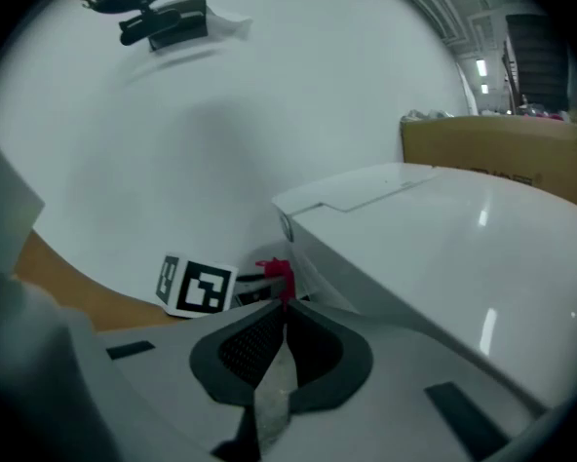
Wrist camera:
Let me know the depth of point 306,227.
About 152 mm
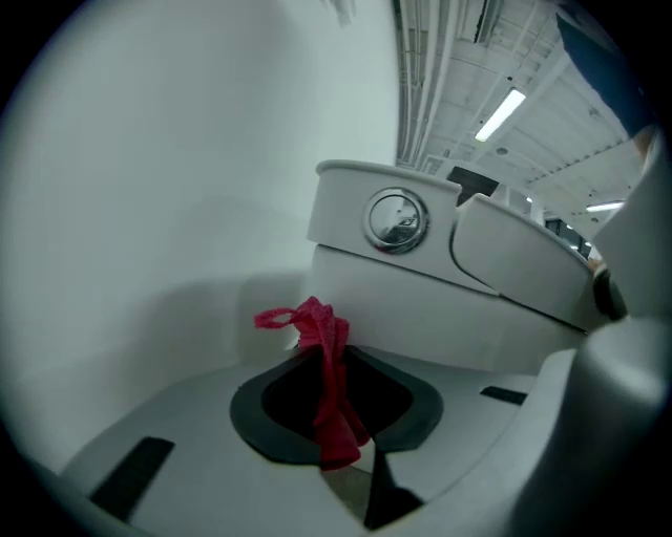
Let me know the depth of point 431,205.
About 97 mm
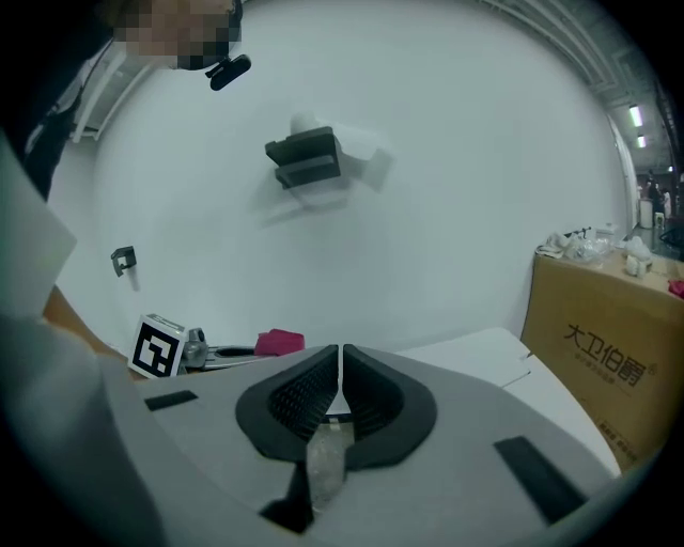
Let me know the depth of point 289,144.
About 297 mm
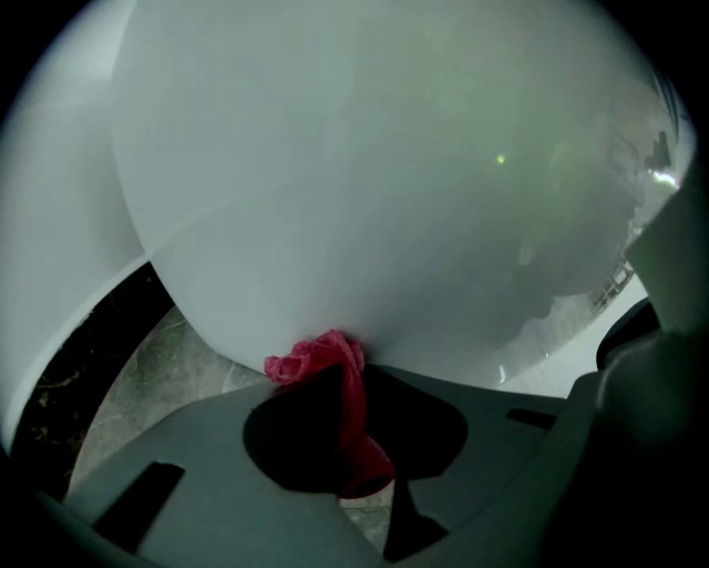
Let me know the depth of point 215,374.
About 160 mm
